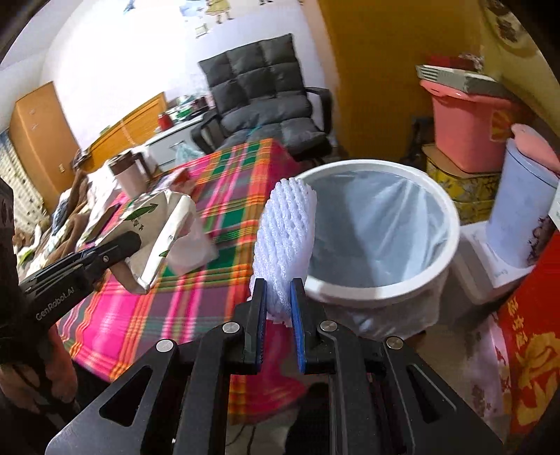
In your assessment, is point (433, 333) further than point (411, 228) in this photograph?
Yes

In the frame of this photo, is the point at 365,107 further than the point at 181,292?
Yes

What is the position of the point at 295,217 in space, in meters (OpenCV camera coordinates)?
(0.014, -0.010, 0.148)

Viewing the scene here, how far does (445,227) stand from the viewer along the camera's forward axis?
189mm

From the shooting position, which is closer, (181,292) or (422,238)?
(181,292)

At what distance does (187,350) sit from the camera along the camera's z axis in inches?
2.63

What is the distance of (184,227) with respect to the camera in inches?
6.48

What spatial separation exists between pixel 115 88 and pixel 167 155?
1043 mm

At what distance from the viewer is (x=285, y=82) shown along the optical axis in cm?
75.6

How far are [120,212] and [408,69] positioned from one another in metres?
0.879

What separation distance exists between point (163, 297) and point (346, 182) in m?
0.311

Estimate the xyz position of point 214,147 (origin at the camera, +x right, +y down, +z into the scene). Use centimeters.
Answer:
(-24.4, -34.1, 80.4)

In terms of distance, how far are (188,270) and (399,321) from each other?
0.248 metres

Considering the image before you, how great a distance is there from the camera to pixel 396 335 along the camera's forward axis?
19.7cm

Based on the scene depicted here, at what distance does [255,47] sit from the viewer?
0.634 metres

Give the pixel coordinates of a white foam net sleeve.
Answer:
(285, 235)

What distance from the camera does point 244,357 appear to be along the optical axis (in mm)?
65

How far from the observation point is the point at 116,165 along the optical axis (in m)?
0.448
